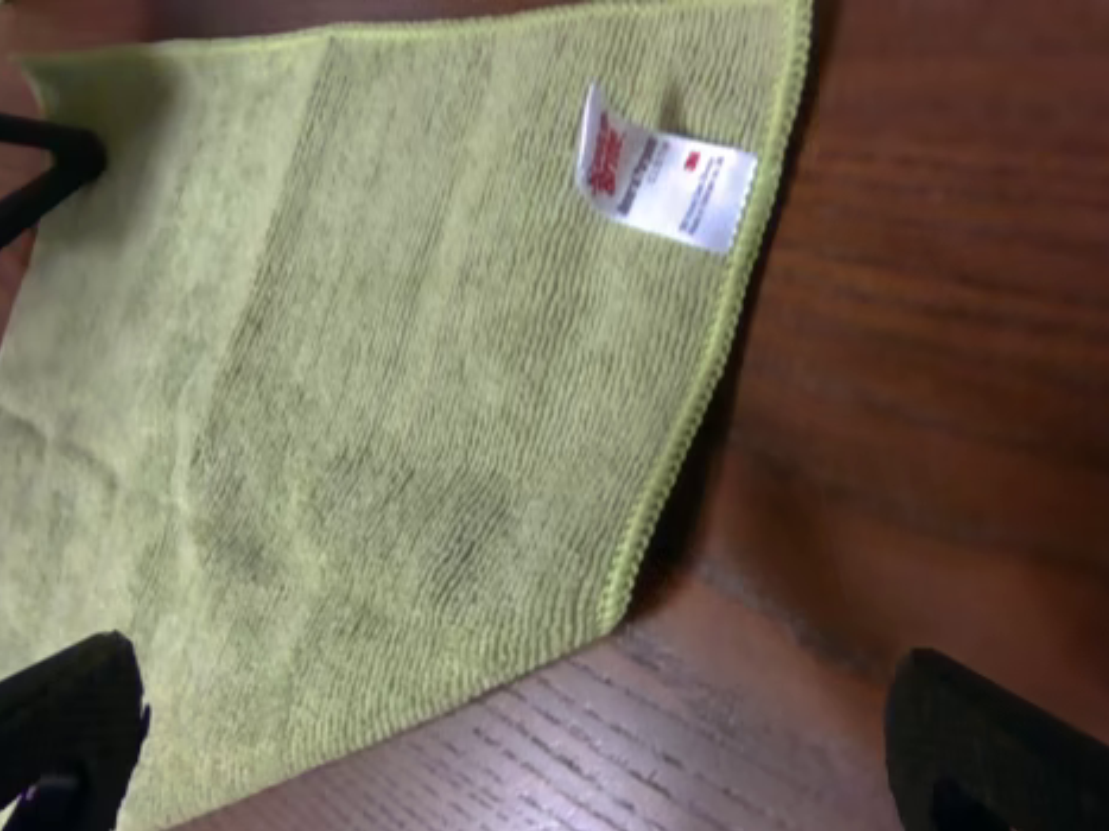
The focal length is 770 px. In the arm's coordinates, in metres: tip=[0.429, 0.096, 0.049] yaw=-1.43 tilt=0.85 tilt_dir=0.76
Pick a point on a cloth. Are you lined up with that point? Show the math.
Cloth: pixel (359, 366)
Where the gripper would land, going straight down: (682, 672)
Gap right in the picture ≈ -0.083 m
Gap up in the picture ≈ 0.072 m
Picture right, in the arm's axes = (cos(yaw), sin(yaw)) = (cos(-1.43), sin(-1.43)) = (0.140, -0.990)
Picture up, in the arm's axes = (-sin(yaw), cos(yaw)) = (0.990, 0.140)
Move = gap right × picture right + gap up × picture up = -0.083 × (0.140, -0.990) + 0.072 × (0.990, 0.140) = (0.060, 0.092) m
Target = tip + move = (0.429, 0.096) + (0.060, 0.092) = (0.489, 0.188) m
Distance to move = √(0.060² + 0.092²) = 0.110 m
Lined up (within 0.02 m)? 0.110 ≥ 0.02, so no
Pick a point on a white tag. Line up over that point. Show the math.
White tag: pixel (666, 181)
Where the gripper would land, going straight down: (682, 672)
Gap right in the picture ≈ 0.004 m
Gap up in the picture ≈ 0.096 m
Picture right, in the arm's axes = (cos(yaw), sin(yaw)) = (cos(-1.43), sin(-1.43)) = (0.140, -0.990)
Picture up, in the arm's axes = (-sin(yaw), cos(yaw)) = (0.990, 0.140)
Move = gap right × picture right + gap up × picture up = 0.004 × (0.140, -0.990) + 0.096 × (0.990, 0.140) = (0.096, 0.009) m
Target = tip + move = (0.429, 0.096) + (0.096, 0.009) = (0.525, 0.105) m
Distance to move = √(0.096² + 0.009²) = 0.096 m
Lined up already (within 0.02 m)? 0.096 ≥ 0.02, so no
